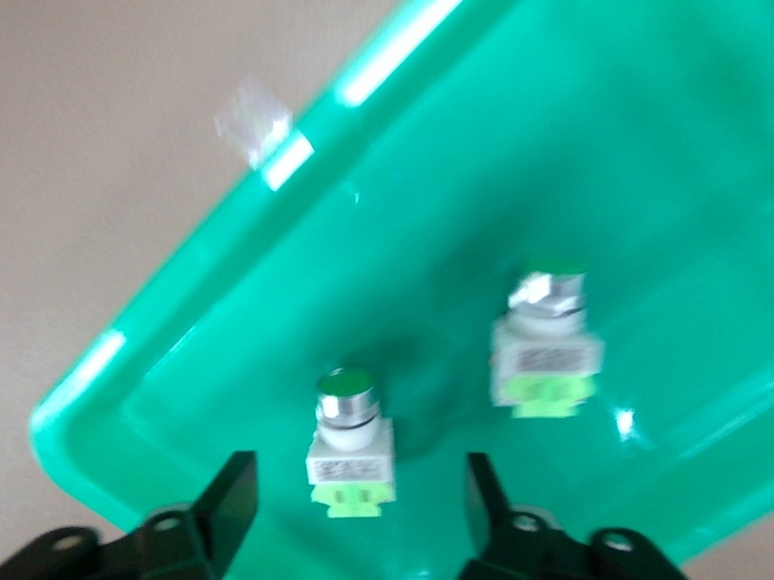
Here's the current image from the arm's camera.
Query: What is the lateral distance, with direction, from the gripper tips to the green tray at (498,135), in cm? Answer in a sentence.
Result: The off-center distance of the green tray at (498,135) from the gripper centerline is 5.3 centimetres right.
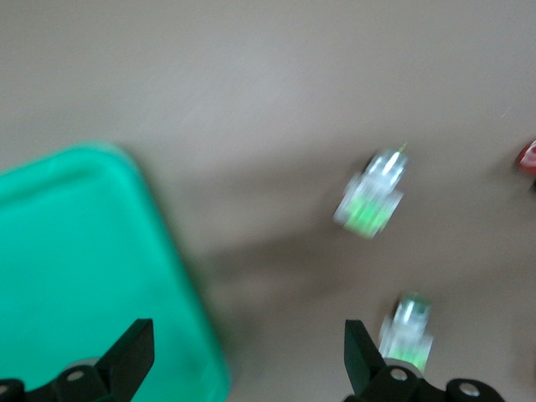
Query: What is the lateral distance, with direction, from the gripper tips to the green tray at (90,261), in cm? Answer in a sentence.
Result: The off-center distance of the green tray at (90,261) from the gripper centerline is 15.3 centimetres left.
